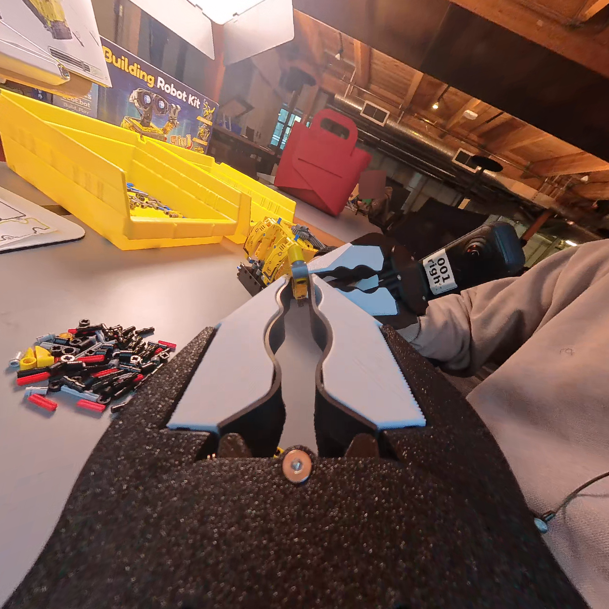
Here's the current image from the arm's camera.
(1) What's the distance between the surface at (93, 428) and the grey connector at (299, 267) in millimetres?
Solution: 166
(2) What's the distance between the surface at (53, 167) and the surface at (522, 317) in millimetres?
Solution: 638
(3) What's the distance between the surface at (195, 240) and the surface at (108, 14) in millimetres?
Solution: 433
(4) What's the distance between the surface at (325, 297) and the surface at (8, 568) in millimetres?
Solution: 177
(5) how far away is the grey connector at (299, 267) from the camera in this shot
In millimetres, please.
Solution: 128
(6) nearer the camera? the surface at (522, 317) or the surface at (8, 568)
Solution: surface at (8, 568)
